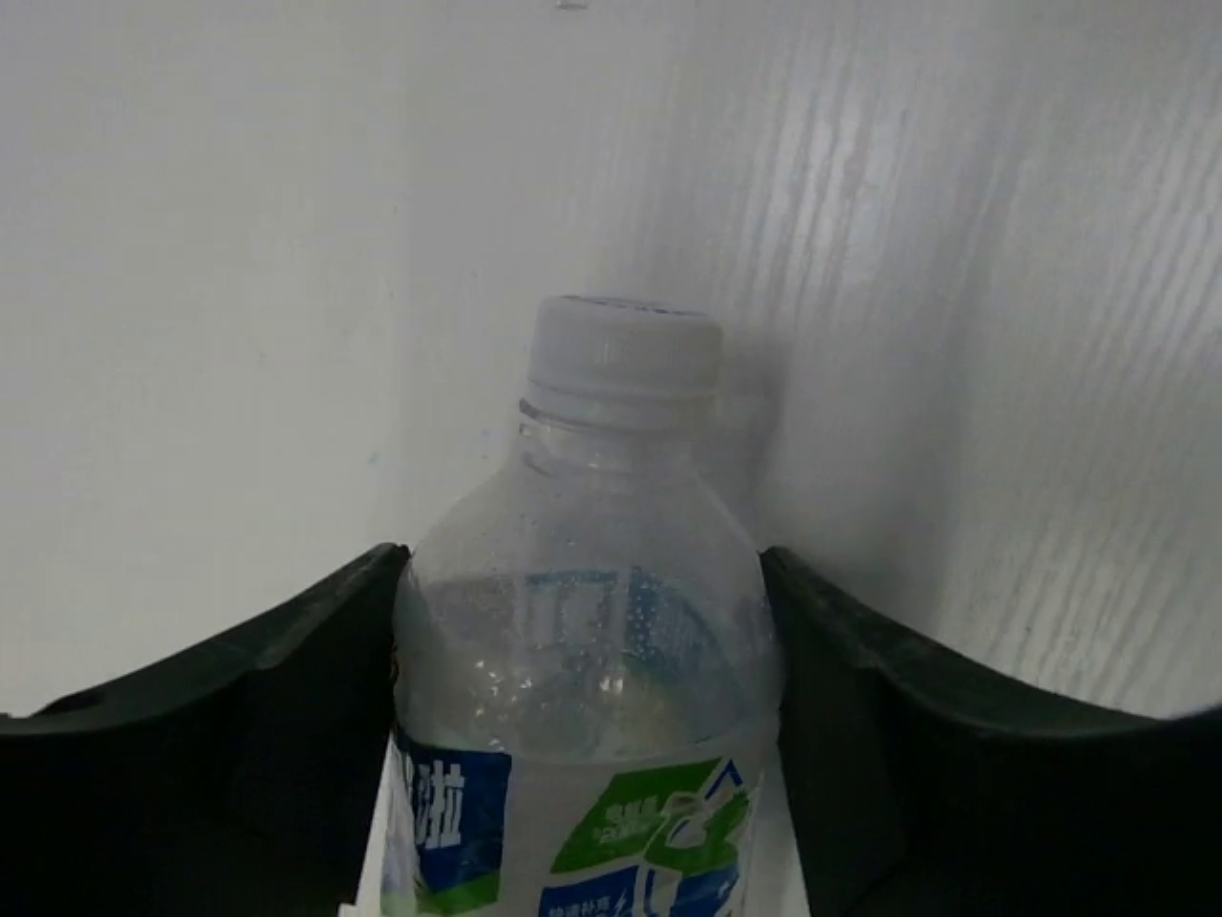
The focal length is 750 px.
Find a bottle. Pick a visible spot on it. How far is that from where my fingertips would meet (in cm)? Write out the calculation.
Where the fingertips would meet: at (586, 550), depth ≈ 14.9 cm
Bottle: at (587, 692), depth ≈ 9.9 cm
Ahead = object depth − fingertip depth = 9.9 − 14.9 = -5.0 cm
Right of the fingertips ≈ 0.2 cm
Down from the fingertips ≈ 1.3 cm
Distance = √(ahead² + right² + down²) = √((-5.0)² + 0.2² + 1.3²) = 5.2 cm
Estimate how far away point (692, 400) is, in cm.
12.0
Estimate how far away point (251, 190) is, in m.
0.180
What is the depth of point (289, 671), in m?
0.085
